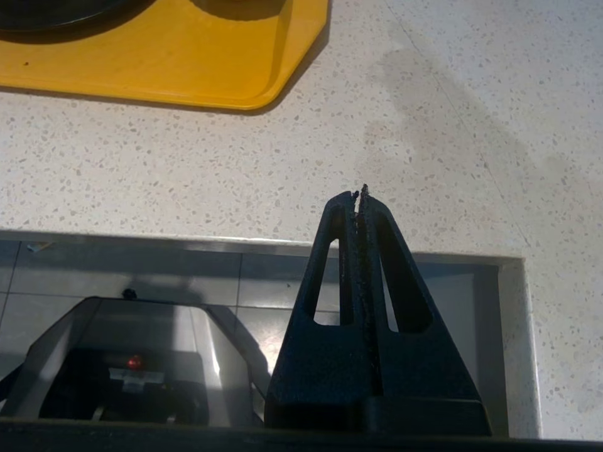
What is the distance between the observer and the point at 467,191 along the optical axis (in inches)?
11.00

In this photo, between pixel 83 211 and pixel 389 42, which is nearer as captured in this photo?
pixel 83 211

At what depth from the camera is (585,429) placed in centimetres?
24.4

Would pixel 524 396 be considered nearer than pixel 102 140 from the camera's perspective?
Yes

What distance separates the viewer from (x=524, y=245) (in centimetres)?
27.1

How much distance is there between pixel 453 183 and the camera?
0.920 feet

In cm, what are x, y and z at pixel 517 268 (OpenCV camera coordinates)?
(15.0, 2.9, 27.3)

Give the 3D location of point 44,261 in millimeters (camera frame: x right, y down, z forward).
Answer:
(-718, 100, 1144)

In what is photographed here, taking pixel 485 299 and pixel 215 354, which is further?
pixel 215 354

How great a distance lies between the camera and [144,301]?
876mm

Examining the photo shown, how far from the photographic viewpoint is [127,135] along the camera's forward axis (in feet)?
0.95

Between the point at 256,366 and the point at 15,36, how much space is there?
2.997 feet

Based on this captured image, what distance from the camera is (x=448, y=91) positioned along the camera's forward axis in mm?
299

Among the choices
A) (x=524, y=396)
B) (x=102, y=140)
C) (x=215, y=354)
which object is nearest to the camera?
(x=524, y=396)

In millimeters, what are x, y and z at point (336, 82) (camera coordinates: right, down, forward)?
(26, -107, 300)

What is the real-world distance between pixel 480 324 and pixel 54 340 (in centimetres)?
86.7

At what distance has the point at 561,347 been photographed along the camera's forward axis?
25.6 cm

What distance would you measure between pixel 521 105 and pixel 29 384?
3.208 feet

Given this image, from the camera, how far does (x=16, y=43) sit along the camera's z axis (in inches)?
12.10

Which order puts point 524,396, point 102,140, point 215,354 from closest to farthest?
point 524,396, point 102,140, point 215,354

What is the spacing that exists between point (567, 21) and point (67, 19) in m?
0.39

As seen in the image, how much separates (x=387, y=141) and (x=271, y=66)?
104mm

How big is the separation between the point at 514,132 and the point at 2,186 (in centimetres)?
36.5
